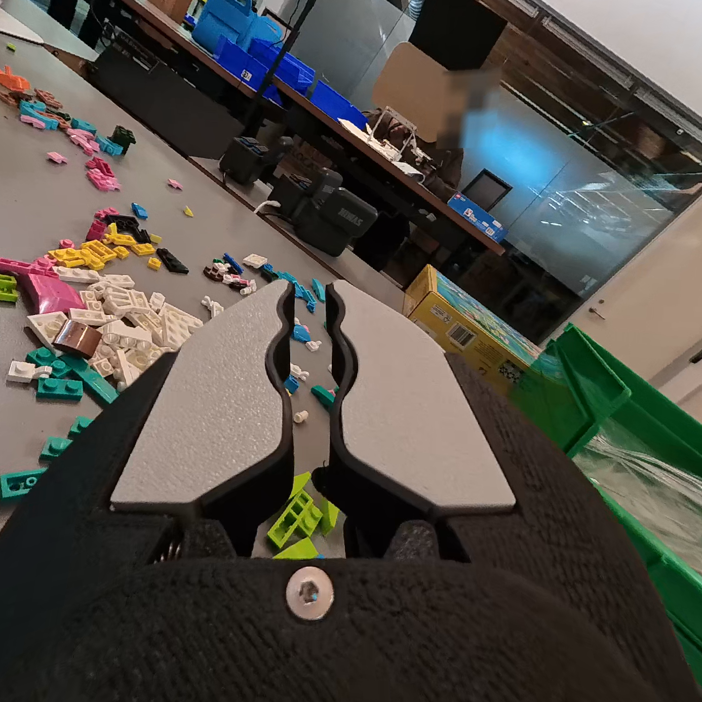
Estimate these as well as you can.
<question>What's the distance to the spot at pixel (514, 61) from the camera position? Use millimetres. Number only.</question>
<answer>3256</answer>
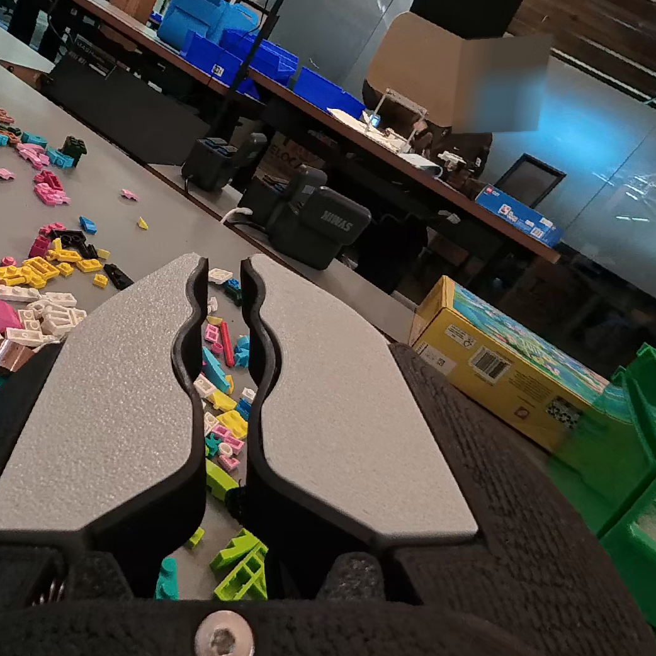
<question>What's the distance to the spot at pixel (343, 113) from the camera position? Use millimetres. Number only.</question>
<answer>1851</answer>
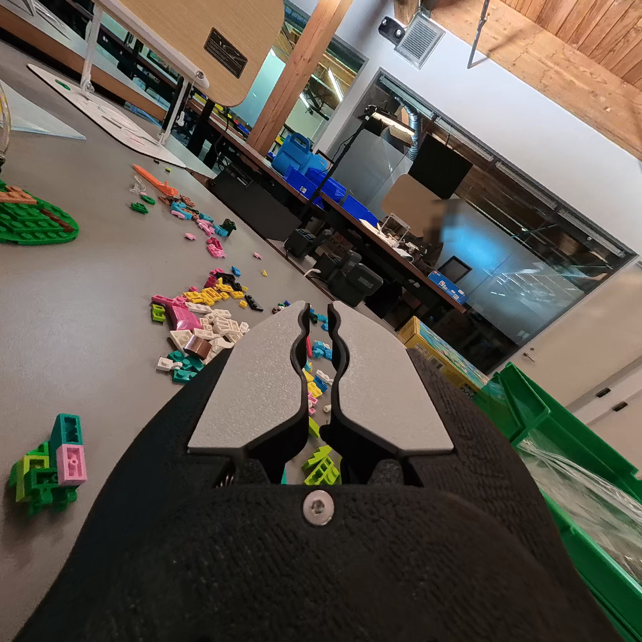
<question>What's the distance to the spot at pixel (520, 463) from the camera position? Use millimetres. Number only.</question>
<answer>61</answer>
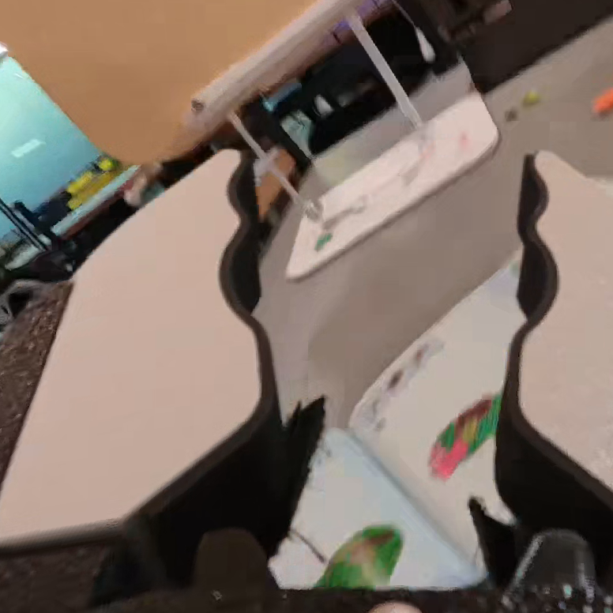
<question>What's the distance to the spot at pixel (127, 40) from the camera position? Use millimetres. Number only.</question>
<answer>503</answer>
